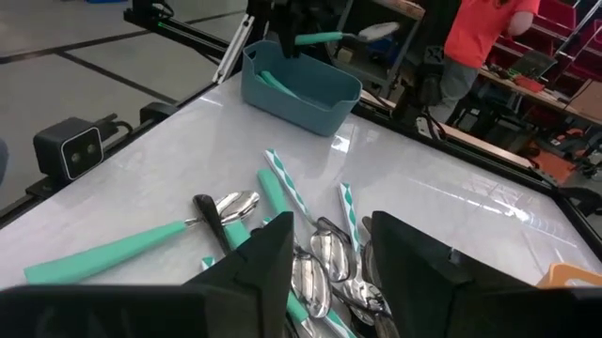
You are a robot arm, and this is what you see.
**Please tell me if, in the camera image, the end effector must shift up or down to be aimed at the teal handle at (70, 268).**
down

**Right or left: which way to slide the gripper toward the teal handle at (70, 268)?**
left

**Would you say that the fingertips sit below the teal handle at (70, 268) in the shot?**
no

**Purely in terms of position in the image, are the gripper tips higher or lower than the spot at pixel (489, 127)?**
lower

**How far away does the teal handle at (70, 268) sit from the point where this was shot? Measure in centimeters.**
roughly 21.9 cm

